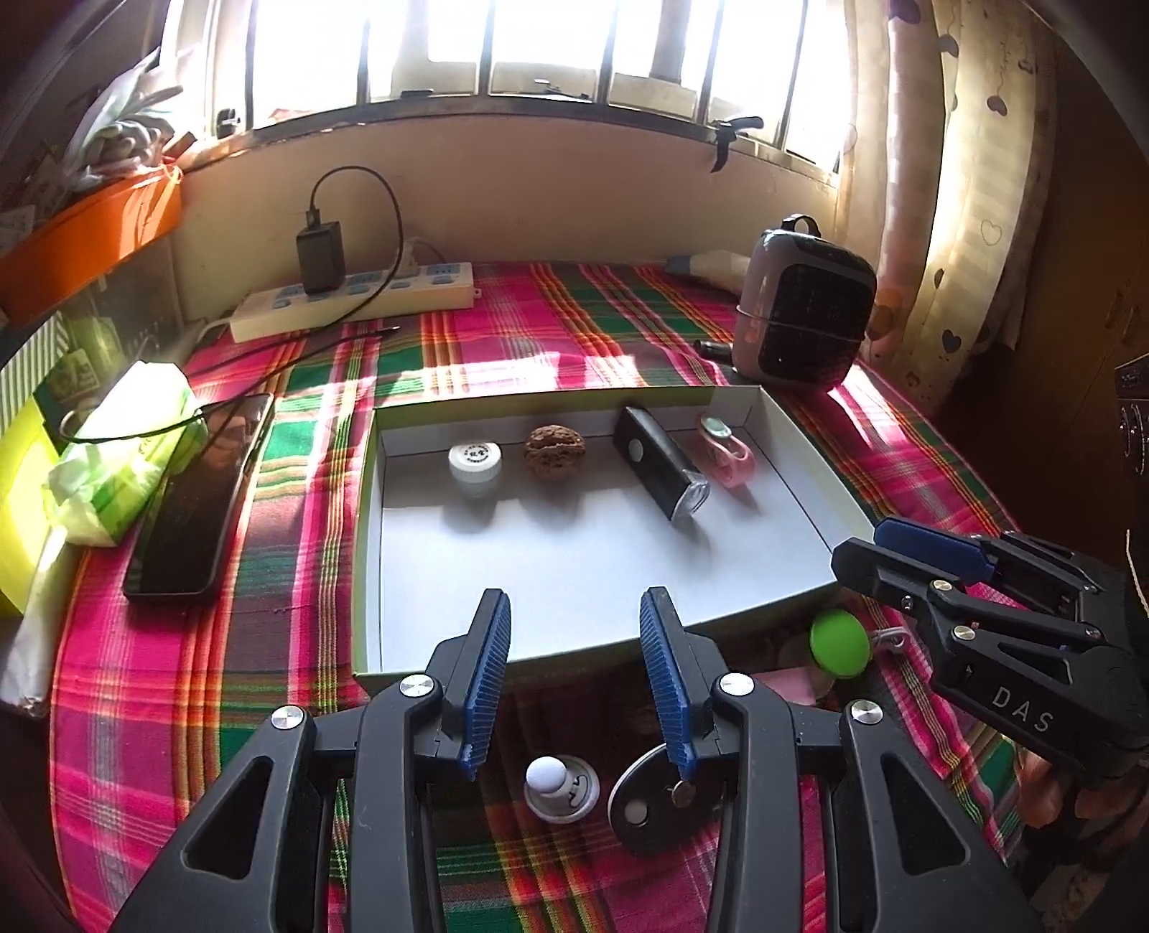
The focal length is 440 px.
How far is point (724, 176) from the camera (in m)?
0.469
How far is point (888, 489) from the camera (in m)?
0.276
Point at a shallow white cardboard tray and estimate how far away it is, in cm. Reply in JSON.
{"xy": [576, 552], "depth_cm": 21.0}
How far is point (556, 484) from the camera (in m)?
0.239
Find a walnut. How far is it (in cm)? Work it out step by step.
Location: (552, 448)
Edge pixels: (524, 452), (585, 452)
Apparent span = 585 - 524 = 61 px
Actual span: about 3.2 cm
Depth = focal length * actual span / apparent span = 440 * 3.2 / 61 = 23.1 cm
